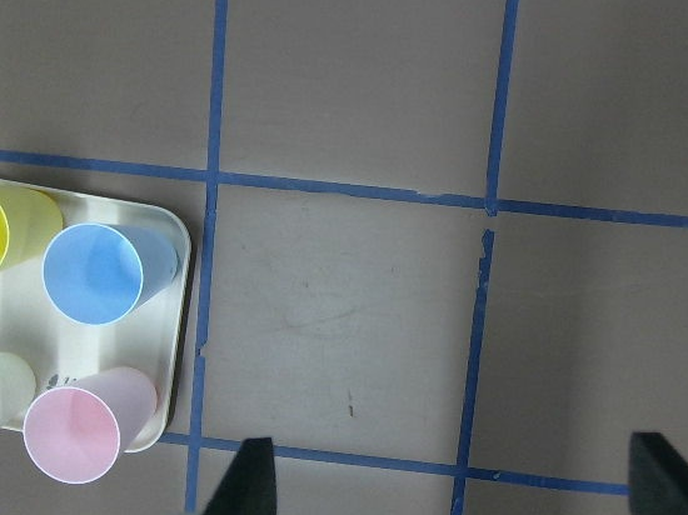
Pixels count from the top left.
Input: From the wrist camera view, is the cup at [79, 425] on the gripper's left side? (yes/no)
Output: Yes.
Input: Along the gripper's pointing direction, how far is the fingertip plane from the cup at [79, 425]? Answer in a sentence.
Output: Along the tool axis, the cup at [79, 425] sits beyond the tool tip by 11.9 in.
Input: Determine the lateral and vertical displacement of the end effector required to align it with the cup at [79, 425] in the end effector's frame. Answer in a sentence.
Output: In the gripper's frame, pointing the fingers straight at the cup at [79, 425] calls for a shift of 11.1 in left and 5.2 in down.
